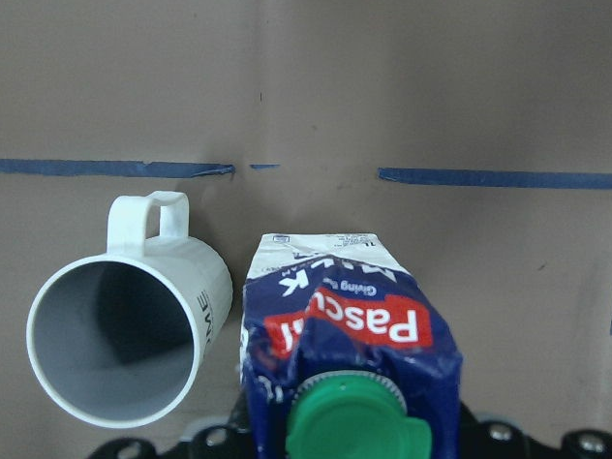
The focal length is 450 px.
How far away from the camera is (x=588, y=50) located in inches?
10.64

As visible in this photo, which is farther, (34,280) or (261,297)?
(34,280)

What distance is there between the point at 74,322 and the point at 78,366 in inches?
0.90

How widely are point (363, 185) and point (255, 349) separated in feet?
0.592

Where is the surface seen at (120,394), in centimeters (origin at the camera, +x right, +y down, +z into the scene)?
(-9.6, 8.5, 23.3)

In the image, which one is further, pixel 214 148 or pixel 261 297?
pixel 214 148

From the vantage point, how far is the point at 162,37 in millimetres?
277

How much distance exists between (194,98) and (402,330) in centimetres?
21.1

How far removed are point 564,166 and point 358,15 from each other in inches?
6.30

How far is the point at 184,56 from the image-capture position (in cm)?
27.8

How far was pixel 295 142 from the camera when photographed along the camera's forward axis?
0.931 ft

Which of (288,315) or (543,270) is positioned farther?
(543,270)

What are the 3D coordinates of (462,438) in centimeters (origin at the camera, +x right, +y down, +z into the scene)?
(3.8, 5.1, 10.8)

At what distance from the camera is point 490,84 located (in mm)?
275

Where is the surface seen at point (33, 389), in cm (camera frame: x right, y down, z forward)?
(-19.1, 11.2, 31.5)

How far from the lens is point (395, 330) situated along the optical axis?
13.3 cm

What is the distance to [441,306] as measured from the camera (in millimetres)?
297

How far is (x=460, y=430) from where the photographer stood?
11.2 centimetres

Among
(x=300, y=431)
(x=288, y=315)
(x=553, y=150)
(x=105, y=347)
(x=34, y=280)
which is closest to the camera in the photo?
(x=300, y=431)

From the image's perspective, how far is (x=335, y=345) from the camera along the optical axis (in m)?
0.124

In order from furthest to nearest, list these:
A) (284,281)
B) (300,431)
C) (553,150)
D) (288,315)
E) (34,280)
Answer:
(34,280), (553,150), (284,281), (288,315), (300,431)

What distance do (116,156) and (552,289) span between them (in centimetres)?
29.7

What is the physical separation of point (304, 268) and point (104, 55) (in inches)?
8.09
